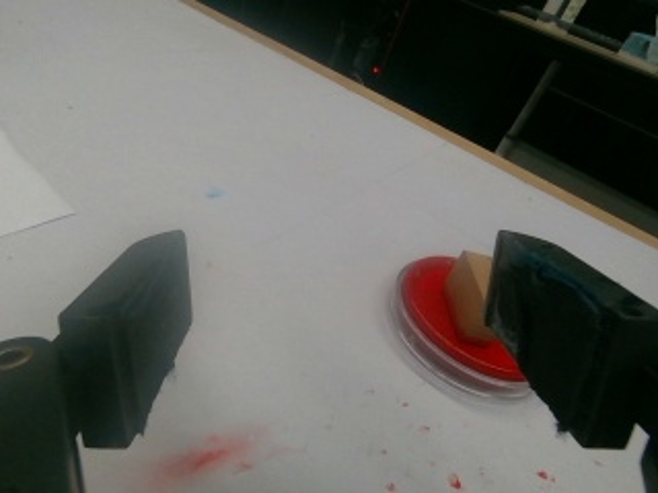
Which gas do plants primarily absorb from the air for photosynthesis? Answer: Carbon dioxide
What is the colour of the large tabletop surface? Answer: White
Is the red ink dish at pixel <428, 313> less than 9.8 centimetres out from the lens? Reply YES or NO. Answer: NO.
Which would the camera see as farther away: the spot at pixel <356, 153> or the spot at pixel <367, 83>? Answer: Between the spot at pixel <356, 153> and the spot at pixel <367, 83>, the more distant from the lens is the spot at pixel <367, 83>.
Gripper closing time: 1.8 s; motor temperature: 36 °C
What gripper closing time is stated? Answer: 1.8 s
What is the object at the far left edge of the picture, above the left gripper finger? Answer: It appears to be the corner of a sheet of white paper.
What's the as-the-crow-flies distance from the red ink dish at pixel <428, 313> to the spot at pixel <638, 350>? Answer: Measured point to point, the red ink dish at pixel <428, 313> and the spot at pixel <638, 350> are 13.1 centimetres apart.
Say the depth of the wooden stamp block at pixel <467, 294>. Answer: Looking through the camera, the wooden stamp block at pixel <467, 294> is about 19.4 centimetres away.
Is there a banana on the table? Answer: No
